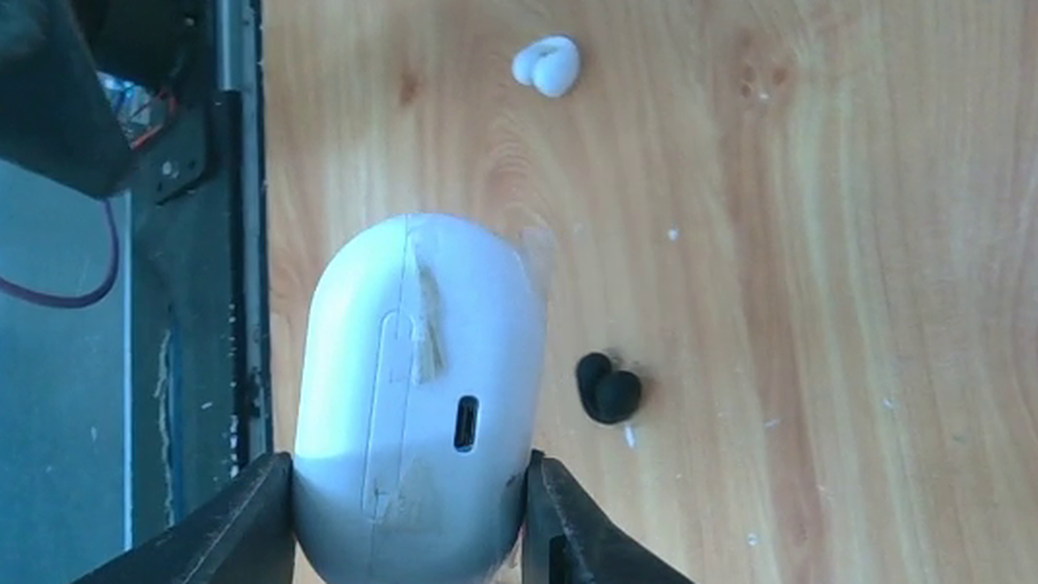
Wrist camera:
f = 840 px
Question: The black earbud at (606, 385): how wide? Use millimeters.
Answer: Looks like 22 millimeters.

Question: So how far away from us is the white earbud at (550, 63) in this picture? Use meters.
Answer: 0.314 meters from the camera.

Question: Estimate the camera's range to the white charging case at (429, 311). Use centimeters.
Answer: Approximately 13.0 centimeters.

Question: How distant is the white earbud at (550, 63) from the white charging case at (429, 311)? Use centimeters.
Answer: roughly 21.9 centimeters

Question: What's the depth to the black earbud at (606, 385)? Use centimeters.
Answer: Close to 28.7 centimeters.

